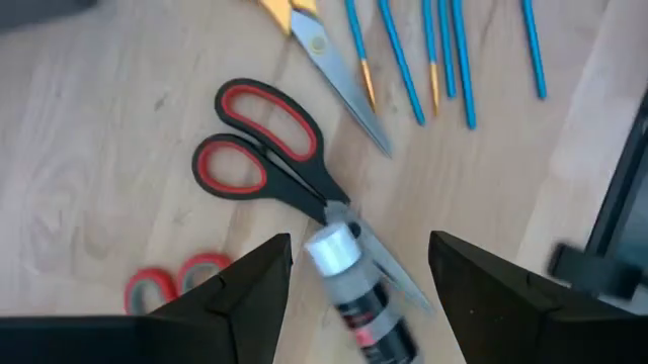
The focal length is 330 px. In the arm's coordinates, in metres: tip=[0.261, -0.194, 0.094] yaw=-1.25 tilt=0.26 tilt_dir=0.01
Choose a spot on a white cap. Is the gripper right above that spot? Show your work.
White cap: at (333, 249)
Going straight down, the gripper lands at: (331, 200)
Offset right in the image ≈ -0.002 m
Offset up in the image ≈ -0.024 m
Image right, in the arm's axes = (cos(yaw), sin(yaw)) = (cos(-1.25), sin(-1.25)) = (0.315, -0.949)
Image up, in the arm's axes = (-sin(yaw), cos(yaw)) = (0.949, 0.315)
Move = offset right × image right + offset up × image up = -0.002 × (0.315, -0.949) + (-0.024) × (0.949, 0.315) = (-0.023, -0.006) m
Target = tip + move = (0.261, -0.194) + (-0.023, -0.006) = (0.238, -0.200) m
Length of the move = √((-0.023)² + (-0.006)²) = 0.024 m
Lined up (within 0.02 m)? 0.024 ≥ 0.02, so no
